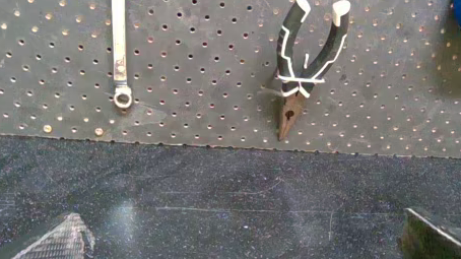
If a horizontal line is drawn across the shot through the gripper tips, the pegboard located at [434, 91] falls above it.
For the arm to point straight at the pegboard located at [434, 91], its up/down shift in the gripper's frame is 7.4cm down.
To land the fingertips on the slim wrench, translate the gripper 11.8cm to the left, 1.5cm up and 22.5cm forward.
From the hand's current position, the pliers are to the right.
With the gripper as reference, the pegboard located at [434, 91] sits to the right.
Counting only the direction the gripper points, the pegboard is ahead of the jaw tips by 28.4cm.
